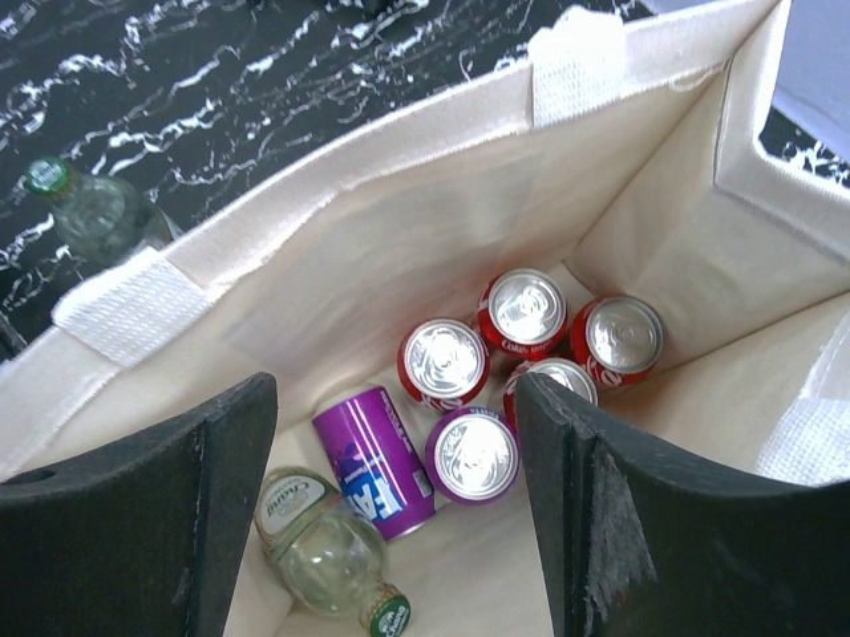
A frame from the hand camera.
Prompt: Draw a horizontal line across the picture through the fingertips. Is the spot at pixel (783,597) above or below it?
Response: Below

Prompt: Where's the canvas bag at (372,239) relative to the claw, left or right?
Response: left

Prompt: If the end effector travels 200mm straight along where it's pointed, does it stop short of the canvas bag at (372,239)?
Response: No

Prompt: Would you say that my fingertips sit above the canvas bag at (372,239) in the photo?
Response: No

